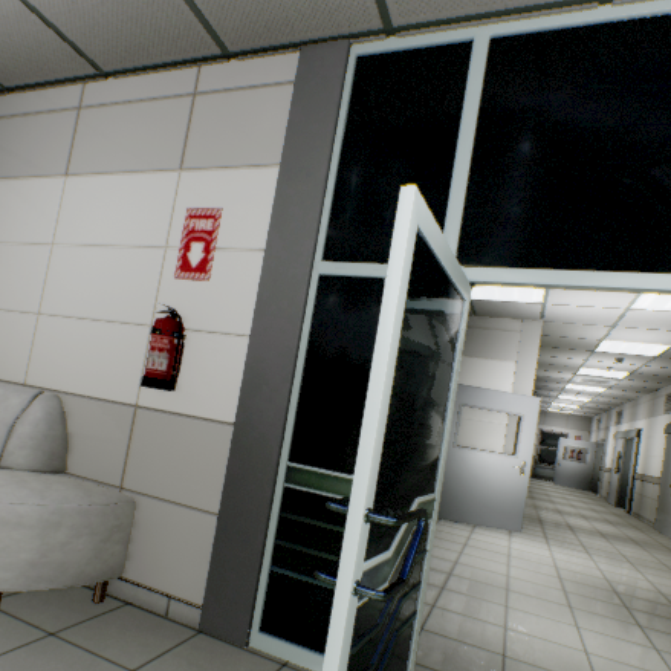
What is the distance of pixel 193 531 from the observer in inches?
102

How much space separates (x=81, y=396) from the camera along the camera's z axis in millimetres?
3072

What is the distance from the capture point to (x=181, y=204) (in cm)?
311

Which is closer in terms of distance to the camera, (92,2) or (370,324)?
(370,324)

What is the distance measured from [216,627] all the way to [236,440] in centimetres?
99

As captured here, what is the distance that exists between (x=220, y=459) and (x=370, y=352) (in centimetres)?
102

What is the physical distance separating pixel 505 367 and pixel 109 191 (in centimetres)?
642

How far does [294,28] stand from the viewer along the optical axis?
2864mm

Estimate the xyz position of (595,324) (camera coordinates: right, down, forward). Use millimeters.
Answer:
(3944, -116, 7683)

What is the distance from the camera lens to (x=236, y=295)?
9.28ft

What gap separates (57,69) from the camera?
3.53 m

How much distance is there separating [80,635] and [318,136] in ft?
9.33

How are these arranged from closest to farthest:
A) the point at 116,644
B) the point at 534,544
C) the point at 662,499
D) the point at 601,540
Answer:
the point at 116,644, the point at 534,544, the point at 601,540, the point at 662,499

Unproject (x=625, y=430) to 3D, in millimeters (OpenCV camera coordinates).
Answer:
(8827, 2964, 15033)

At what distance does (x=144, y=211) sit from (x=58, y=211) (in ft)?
2.54

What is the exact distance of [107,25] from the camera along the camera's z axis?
120 inches

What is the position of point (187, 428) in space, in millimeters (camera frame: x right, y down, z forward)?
(-860, 548, 2753)

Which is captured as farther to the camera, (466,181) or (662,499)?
(662,499)

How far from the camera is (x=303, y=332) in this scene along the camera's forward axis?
2.64 metres

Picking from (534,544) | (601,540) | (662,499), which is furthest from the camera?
(662,499)

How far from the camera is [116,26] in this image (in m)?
3.05

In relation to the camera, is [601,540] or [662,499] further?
[662,499]

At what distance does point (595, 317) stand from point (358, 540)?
6949 millimetres
